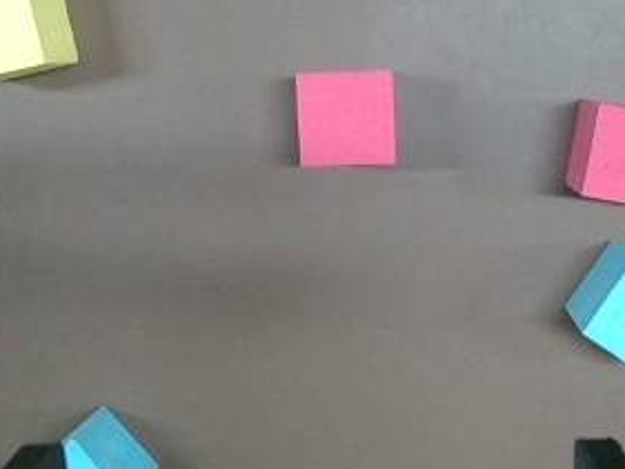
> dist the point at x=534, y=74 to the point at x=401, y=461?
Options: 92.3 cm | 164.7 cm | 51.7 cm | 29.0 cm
29.0 cm
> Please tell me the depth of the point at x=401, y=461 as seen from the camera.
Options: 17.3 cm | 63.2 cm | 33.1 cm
63.2 cm
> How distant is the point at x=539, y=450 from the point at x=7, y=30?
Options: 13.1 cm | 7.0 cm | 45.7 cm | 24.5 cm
45.7 cm
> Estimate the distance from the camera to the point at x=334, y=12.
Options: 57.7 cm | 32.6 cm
57.7 cm
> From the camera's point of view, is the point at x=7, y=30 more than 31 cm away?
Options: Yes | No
Yes
